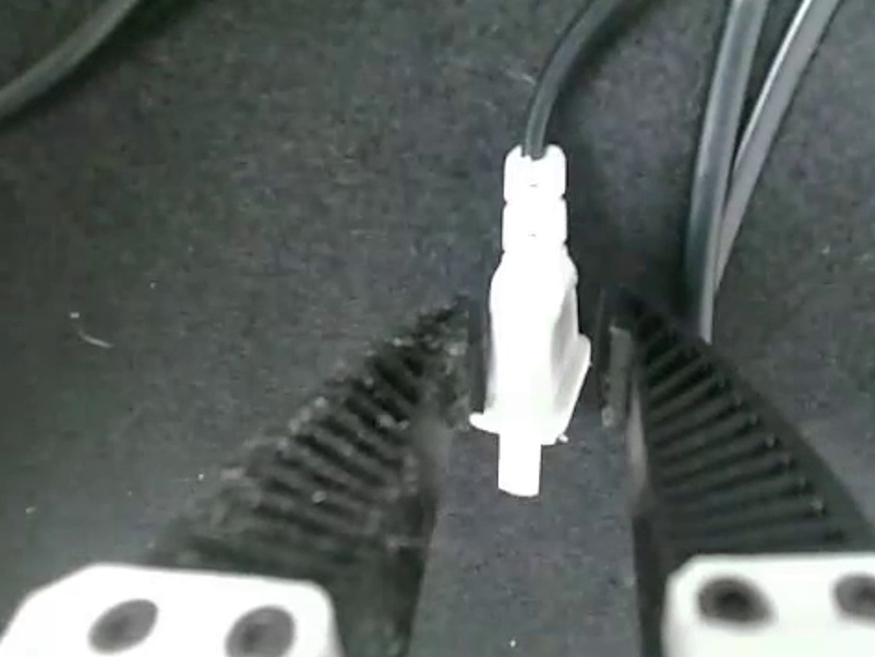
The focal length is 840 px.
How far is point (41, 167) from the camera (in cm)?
12.5
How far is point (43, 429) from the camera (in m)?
0.15
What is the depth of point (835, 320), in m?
0.13
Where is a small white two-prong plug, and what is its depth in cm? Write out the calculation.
Pixel: (536, 344)
Endpoints: (489, 314), (579, 327)
Apparent size = sqrt((579 - 489)**2 + (327 - 314)**2) = 91 px
Real size ~ 1.4 cm
Distance from the camera = focal length * real size / apparent size = 840 * 1.4 / 91 = 12.9 cm
